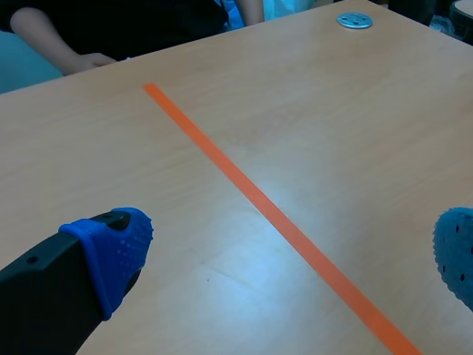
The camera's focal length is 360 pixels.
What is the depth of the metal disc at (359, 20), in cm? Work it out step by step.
Physical span ≈ 7.4 cm
Edge pixels: (337, 20), (372, 20)
Span in pixels = 372 - 337 = 35 px
Depth = focal length * physical span / span in pixels = 360 * 7.4 / 35 = 76.1 cm
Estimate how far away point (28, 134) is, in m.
0.47
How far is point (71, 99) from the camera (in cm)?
51.7
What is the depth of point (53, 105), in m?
0.51
